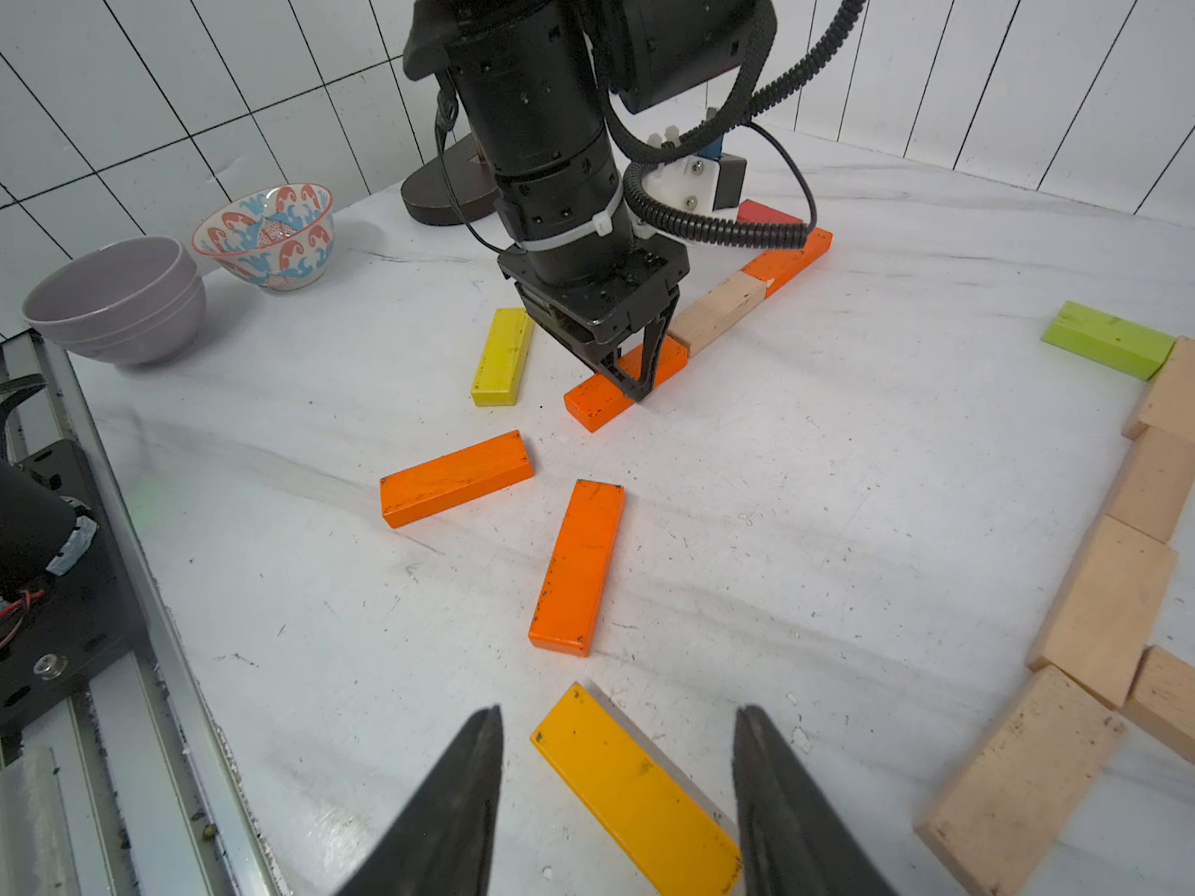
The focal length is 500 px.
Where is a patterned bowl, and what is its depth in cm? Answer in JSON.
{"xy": [295, 207], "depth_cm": 48.8}
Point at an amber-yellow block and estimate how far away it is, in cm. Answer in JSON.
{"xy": [663, 829], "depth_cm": 19.0}
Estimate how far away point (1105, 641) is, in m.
0.215
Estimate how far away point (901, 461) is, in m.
0.297
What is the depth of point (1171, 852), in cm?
18.5
